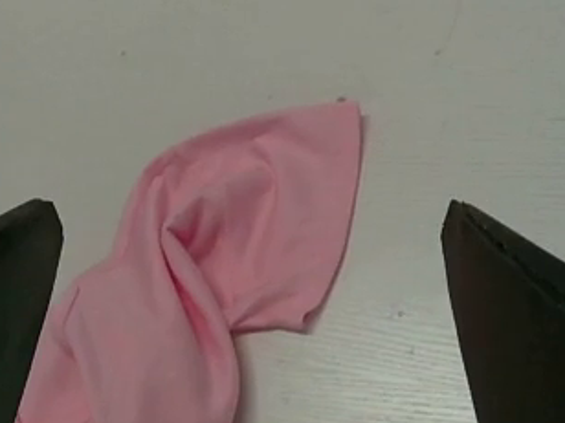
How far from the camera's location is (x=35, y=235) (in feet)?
0.441

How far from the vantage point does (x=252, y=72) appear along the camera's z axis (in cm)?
53.6

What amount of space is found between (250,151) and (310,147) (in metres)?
0.045

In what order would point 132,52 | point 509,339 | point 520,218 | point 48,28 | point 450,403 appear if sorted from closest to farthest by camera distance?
point 509,339 → point 450,403 → point 520,218 → point 132,52 → point 48,28

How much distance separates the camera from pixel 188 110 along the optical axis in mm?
541

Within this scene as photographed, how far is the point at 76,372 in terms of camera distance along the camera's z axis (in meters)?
0.440

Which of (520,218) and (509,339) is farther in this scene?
(520,218)

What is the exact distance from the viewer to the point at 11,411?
0.128 m

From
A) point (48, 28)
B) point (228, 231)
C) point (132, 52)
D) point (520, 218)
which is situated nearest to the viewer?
point (520, 218)

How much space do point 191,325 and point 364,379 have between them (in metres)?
0.107

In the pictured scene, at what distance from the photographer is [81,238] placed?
52.3 cm

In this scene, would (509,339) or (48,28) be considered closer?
(509,339)

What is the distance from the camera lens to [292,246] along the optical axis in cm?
45.8

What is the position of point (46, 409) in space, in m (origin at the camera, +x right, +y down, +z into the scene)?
(-0.143, 0.119, 0.447)

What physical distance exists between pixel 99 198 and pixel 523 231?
0.299m

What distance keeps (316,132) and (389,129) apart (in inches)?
1.99

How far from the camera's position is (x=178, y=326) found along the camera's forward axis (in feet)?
1.406

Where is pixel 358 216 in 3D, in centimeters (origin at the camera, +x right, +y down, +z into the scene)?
(4.8, 0.3, 45.3)

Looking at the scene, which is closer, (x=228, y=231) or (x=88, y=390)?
(x=88, y=390)

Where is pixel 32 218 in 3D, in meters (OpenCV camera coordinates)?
(-0.046, 0.001, 0.134)

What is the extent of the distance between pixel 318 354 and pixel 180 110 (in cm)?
22.2

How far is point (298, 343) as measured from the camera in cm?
43.3

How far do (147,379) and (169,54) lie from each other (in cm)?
27.9
